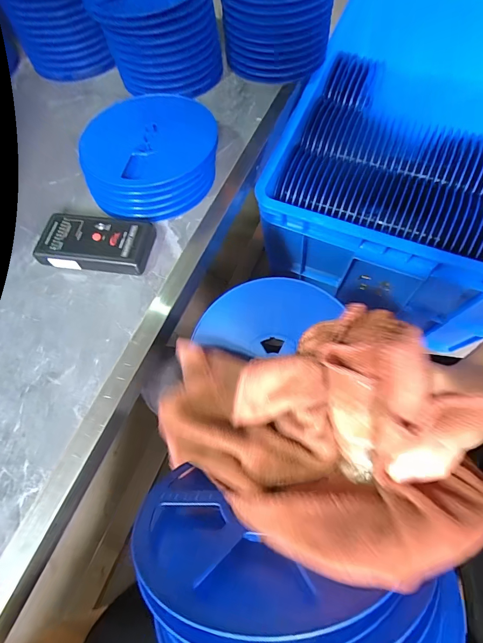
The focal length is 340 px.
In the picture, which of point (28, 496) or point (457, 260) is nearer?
point (28, 496)

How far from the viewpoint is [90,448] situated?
33.3 cm

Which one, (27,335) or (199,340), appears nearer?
(199,340)

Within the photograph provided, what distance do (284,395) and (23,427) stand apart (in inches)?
11.13

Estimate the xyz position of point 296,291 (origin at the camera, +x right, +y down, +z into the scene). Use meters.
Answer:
(0.055, -0.030, 0.344)

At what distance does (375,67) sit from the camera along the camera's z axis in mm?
670

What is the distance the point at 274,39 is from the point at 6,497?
2.291ft

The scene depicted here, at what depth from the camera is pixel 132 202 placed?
432 millimetres

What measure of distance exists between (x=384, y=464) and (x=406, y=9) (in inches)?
33.27

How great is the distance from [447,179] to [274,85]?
0.344 m

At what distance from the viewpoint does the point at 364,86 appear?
2.169 feet

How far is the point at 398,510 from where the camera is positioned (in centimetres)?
17.0

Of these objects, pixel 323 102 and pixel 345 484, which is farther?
pixel 323 102

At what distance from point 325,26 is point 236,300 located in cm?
53.0

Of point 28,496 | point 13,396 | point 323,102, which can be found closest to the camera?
point 28,496

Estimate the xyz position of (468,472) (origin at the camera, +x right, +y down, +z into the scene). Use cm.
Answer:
(12.6, 8.4, 19.1)

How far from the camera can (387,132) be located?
64.9cm

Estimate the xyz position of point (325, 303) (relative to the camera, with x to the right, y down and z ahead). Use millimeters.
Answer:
(82, -17, 337)

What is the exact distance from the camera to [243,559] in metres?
0.197

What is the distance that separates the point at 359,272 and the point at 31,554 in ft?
2.009

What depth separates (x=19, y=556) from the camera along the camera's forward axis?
0.291 m

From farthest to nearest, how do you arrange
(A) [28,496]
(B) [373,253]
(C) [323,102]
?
(C) [323,102] → (B) [373,253] → (A) [28,496]

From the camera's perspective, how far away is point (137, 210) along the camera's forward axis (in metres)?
0.442
